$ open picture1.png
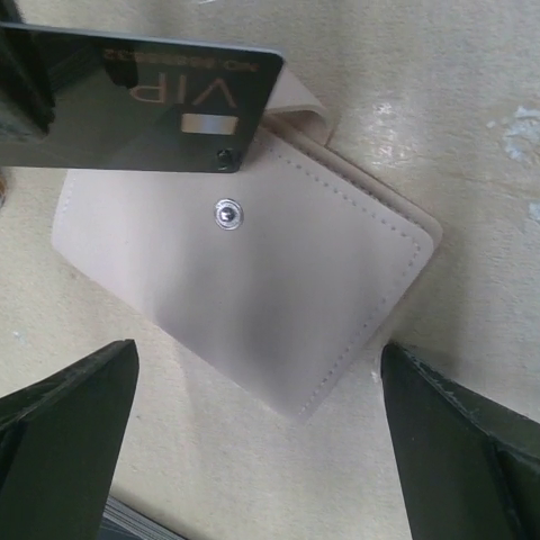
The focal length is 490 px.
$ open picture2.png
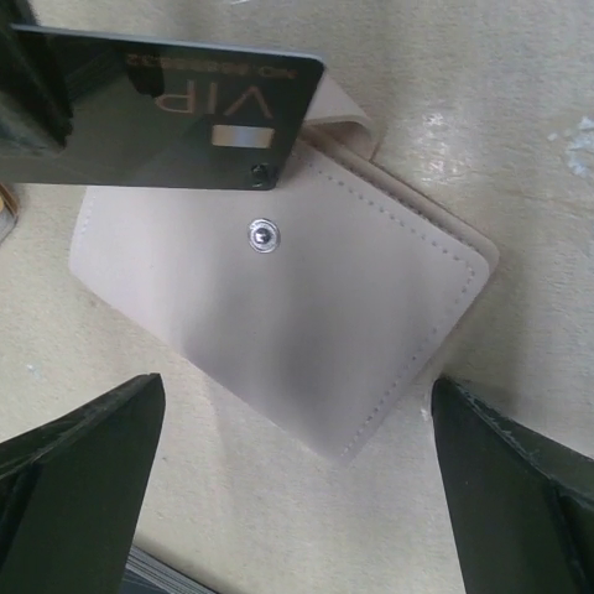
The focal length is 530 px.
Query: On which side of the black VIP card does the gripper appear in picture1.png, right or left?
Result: Right.
